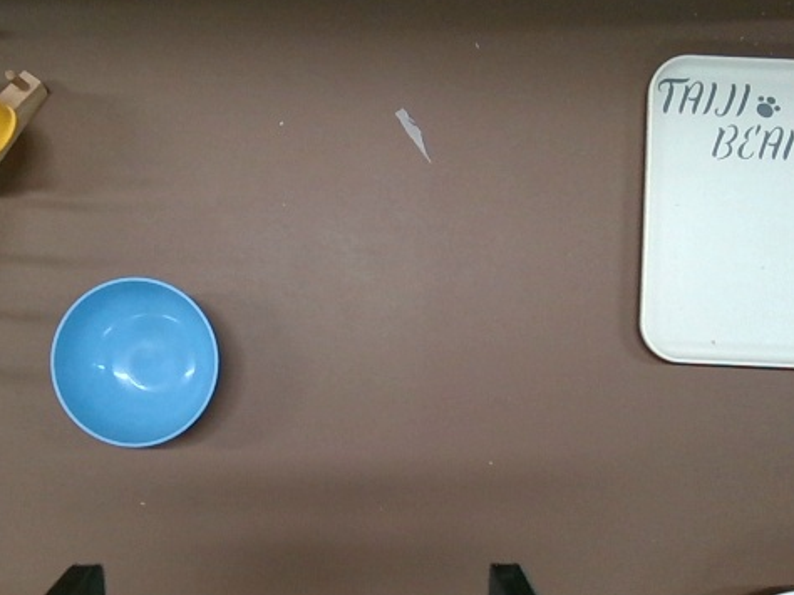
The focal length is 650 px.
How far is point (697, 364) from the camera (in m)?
0.55
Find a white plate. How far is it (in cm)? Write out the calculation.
Pixel: (757, 161)
Opposite edges: (754, 364), (764, 59)
Apparent size = √((764 − 754)² + (364 − 59)²) = 305 px
Actual size ≈ 26.3 cm
Distance from the camera = focal length × actual size ÷ apparent size = 650 × 26.3 ÷ 305 = 56.0 cm
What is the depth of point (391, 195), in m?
0.56
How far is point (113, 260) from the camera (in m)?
0.57
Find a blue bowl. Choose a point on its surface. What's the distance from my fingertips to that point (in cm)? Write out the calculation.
Where the fingertips would meet: pixel (299, 578), depth ≈ 16.4 cm
Blue bowl: pixel (136, 354), depth ≈ 55.3 cm
Forward = object depth − fingertip depth = 55.3 − 16.4 = 38.9 cm
Right of the fingertips ≈ -16.3 cm
Down from the fingertips ≈ -4.4 cm
Straight-line distance = √(forward² + right² + down²) = √(38.9² + (-16.3)² + (-4.4)²) = 42.4 cm
